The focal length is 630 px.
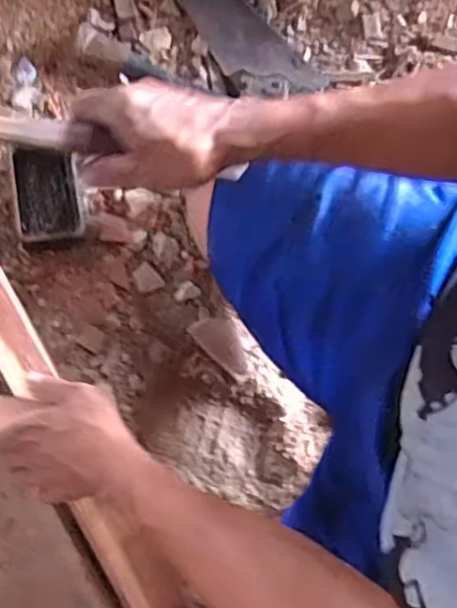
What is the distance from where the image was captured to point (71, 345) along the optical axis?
2.481 feet

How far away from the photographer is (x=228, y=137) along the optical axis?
45.9 cm

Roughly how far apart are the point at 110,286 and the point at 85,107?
12.73 inches

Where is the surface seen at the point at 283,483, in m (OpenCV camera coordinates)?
(0.063, 0.217, 0.766)

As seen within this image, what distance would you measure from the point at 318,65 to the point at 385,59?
0.288 feet

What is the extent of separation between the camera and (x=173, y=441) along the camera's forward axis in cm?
76.0

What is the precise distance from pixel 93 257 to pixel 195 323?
152 mm

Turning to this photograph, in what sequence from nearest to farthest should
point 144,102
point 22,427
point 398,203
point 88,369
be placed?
point 144,102
point 22,427
point 398,203
point 88,369

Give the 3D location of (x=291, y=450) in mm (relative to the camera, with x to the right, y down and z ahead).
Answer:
(73, 178, 771)

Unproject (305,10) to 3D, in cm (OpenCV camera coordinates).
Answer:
(10.1, -40.1, 89.1)

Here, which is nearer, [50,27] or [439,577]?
[439,577]

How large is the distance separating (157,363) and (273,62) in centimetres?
43.9

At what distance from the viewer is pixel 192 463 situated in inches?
29.87

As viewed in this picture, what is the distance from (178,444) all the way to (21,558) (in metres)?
0.22

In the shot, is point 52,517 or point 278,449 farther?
point 278,449

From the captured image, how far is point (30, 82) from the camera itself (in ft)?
2.65

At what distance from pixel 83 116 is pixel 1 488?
0.41m

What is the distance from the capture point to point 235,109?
1.528 feet

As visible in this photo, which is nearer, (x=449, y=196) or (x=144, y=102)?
(x=144, y=102)

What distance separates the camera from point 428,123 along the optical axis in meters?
0.45

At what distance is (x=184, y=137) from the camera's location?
1.507 feet

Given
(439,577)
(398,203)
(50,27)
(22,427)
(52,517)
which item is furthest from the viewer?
(50,27)

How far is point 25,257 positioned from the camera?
2.505 feet
